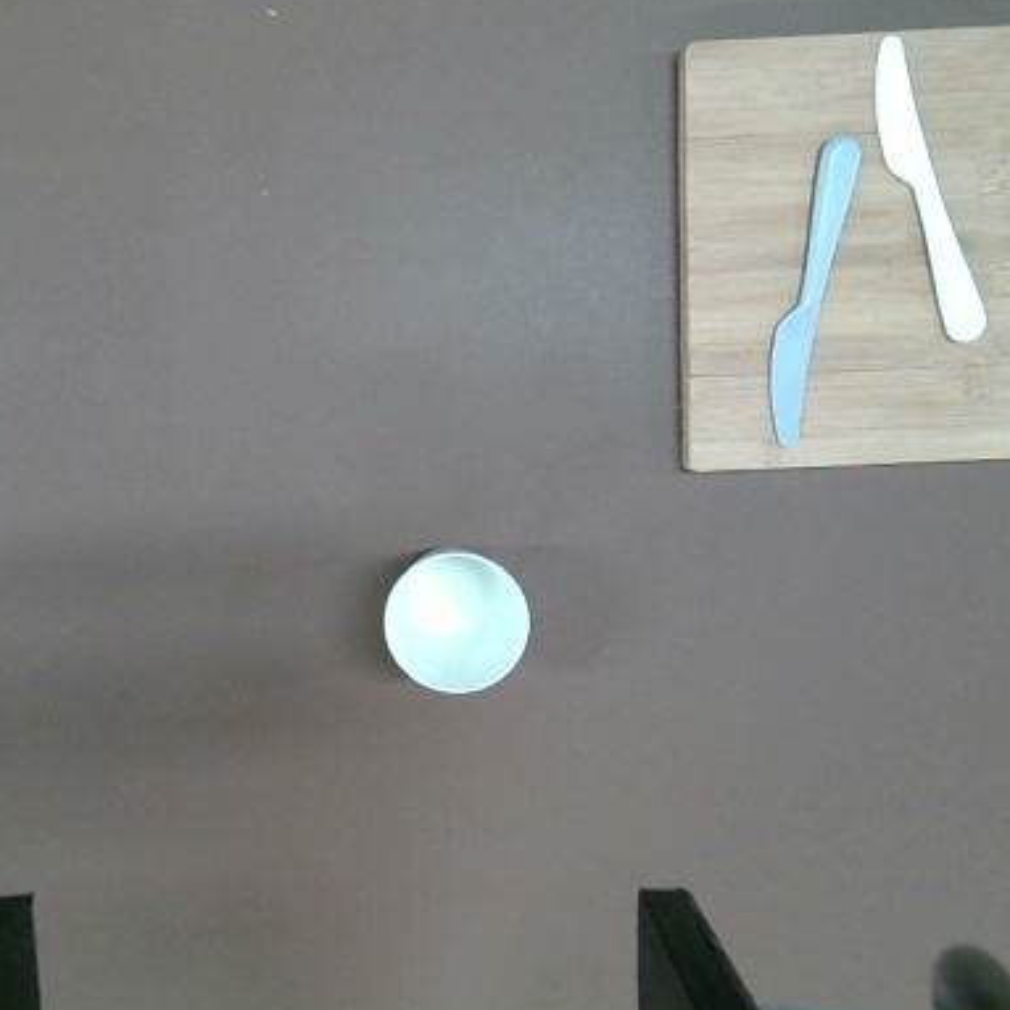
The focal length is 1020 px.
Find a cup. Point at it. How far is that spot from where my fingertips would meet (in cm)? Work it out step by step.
Where the fingertips would meet: pixel (337, 908), depth ≈ 16.4 cm
Cup: pixel (460, 618), depth ≈ 60.8 cm
Ahead = object depth − fingertip depth = 60.8 − 16.4 = 44.4 cm
Right of the fingertips ≈ 4.4 cm
Down from the fingertips ≈ -1.1 cm
Total distance = √(ahead² + right² + down²) = √(44.4² + 4.4² + (-1.1)²) = 44.6 cm
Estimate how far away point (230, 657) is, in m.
0.63
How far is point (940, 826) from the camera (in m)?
0.64
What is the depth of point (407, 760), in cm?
63.7
